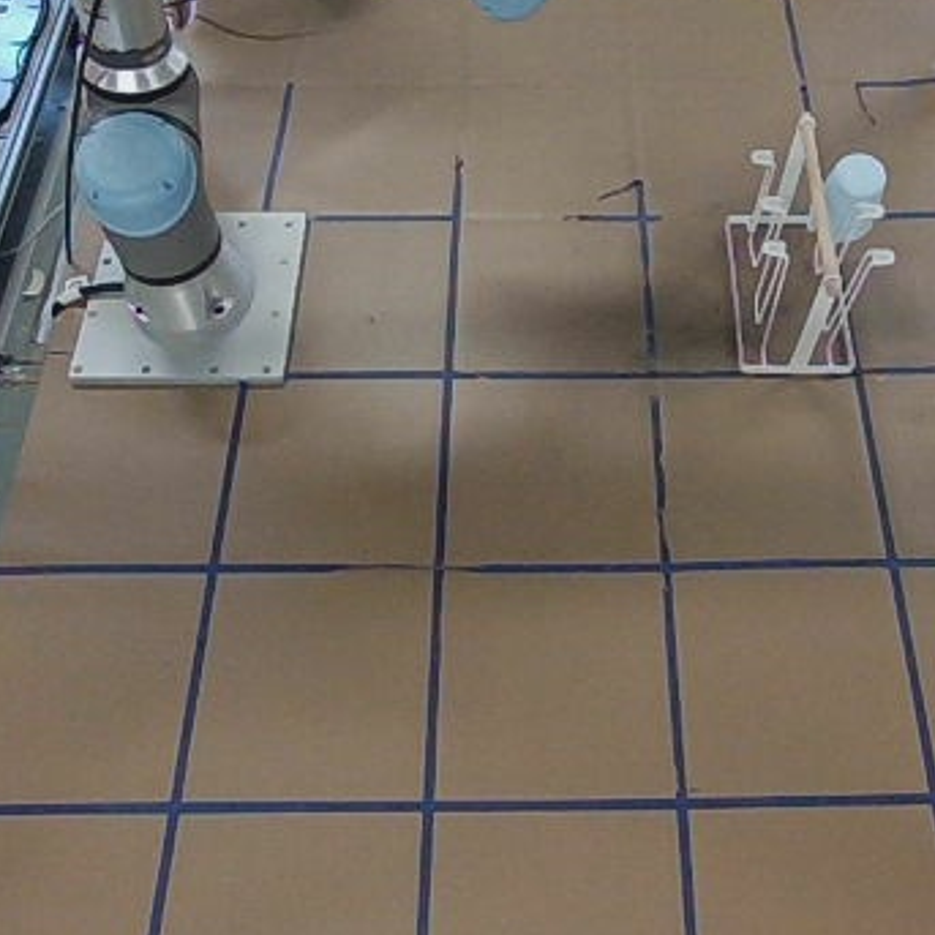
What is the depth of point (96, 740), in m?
0.978
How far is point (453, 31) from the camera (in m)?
1.482
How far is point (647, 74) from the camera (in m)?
1.431
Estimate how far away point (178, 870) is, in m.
0.919
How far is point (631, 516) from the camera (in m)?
1.089
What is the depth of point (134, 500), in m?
1.103
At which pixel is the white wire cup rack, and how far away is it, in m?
(791, 309), 1.210 m
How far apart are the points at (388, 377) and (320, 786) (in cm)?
45.9
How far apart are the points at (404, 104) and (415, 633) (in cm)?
75.8
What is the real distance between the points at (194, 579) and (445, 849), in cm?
38.2
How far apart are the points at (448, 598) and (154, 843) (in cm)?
35.3
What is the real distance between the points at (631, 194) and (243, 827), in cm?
86.6
